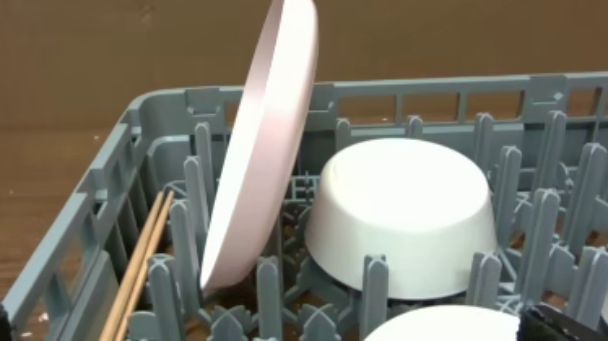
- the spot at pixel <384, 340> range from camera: 0.208 m
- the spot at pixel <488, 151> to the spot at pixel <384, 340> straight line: 0.289 m
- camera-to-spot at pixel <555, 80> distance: 0.439 m
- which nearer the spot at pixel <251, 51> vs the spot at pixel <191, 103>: the spot at pixel <191, 103>
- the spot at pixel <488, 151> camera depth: 0.457 m
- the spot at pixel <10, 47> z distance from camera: 0.571 m
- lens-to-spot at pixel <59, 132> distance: 0.612 m
